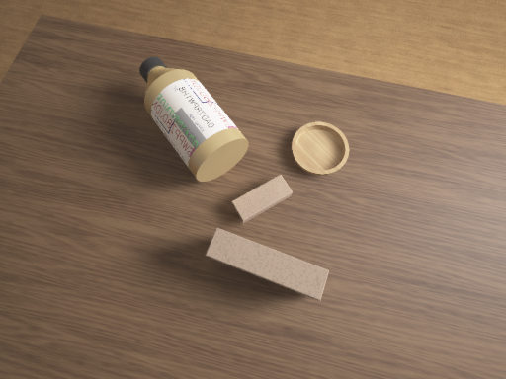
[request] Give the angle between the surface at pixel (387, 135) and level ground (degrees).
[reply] Around 0°.
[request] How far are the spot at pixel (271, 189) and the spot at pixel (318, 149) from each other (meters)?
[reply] Around 0.08 metres.
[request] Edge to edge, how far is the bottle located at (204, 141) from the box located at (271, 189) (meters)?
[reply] Around 0.04 metres.
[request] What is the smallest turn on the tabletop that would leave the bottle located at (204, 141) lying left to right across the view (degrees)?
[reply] Around 53°.
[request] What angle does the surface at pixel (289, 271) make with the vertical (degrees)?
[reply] Around 90°.
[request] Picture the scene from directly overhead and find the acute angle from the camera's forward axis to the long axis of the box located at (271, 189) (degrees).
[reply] Around 58°.
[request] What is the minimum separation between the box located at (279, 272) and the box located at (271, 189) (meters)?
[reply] Around 0.02 metres.
